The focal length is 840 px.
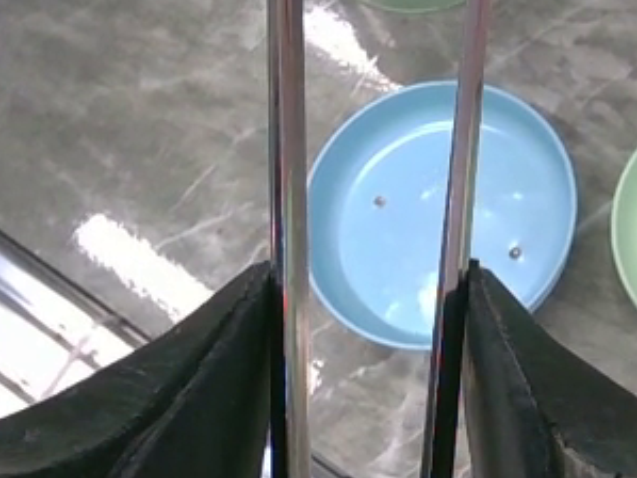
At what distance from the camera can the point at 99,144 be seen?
394mm

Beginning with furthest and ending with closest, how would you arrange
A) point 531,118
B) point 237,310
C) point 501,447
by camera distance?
1. point 531,118
2. point 237,310
3. point 501,447

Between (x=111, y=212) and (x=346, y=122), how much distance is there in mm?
118

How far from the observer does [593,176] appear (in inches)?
13.69

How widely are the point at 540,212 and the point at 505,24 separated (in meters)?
0.088

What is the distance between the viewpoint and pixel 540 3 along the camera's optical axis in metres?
0.357

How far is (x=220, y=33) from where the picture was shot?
386mm

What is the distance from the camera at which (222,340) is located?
0.110m

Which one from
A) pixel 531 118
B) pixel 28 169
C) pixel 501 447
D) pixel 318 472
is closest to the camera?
pixel 501 447

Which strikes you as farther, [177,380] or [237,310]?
[237,310]

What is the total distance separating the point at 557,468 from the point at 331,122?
314mm

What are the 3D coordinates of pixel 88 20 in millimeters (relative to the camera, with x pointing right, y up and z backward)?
(-108, 103, -399)

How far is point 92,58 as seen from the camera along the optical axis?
39.8 centimetres

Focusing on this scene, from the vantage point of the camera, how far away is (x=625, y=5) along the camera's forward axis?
34.9 cm

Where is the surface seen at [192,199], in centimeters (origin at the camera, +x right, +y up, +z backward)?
(-5.6, 1.8, -38.3)

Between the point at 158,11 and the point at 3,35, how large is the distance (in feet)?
0.254

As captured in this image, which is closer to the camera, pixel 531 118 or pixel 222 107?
pixel 531 118

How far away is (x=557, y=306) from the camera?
347 mm

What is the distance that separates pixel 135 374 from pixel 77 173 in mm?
313

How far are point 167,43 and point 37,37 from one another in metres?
0.065

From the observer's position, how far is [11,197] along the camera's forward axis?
15.78 inches

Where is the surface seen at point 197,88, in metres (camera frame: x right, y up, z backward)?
(-0.055, 0.069, -0.386)

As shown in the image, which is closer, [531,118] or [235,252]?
[531,118]
